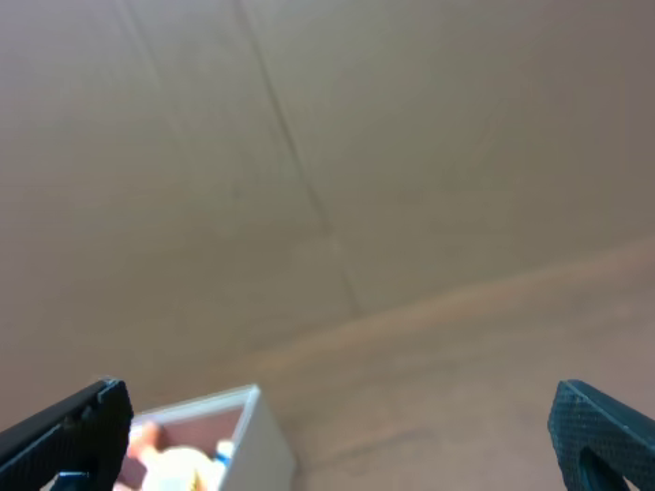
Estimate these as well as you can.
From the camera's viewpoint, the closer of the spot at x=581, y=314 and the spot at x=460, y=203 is the spot at x=581, y=314.
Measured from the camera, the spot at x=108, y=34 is 0.569 m away.
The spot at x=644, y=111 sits 0.522 m from the camera.
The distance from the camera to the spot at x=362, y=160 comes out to 0.584 m.
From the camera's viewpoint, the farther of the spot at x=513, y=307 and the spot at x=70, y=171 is the spot at x=70, y=171.
